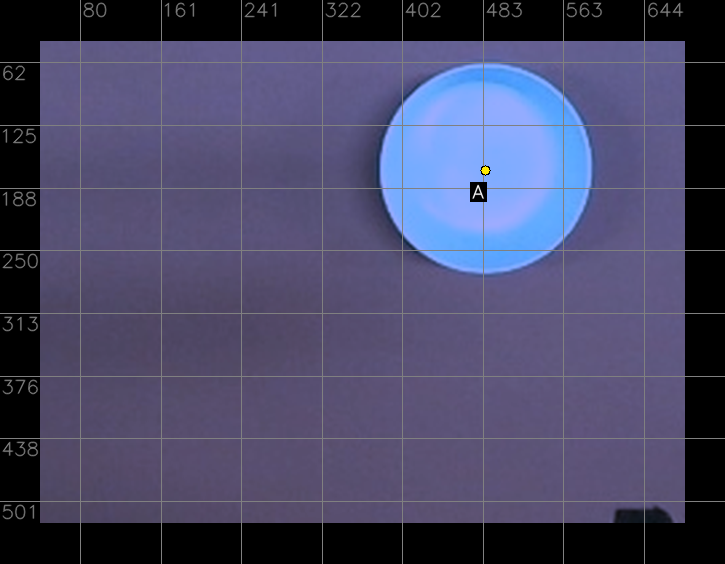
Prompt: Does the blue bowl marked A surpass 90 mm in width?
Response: yes

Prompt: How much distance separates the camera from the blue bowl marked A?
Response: 623 mm from the camera.

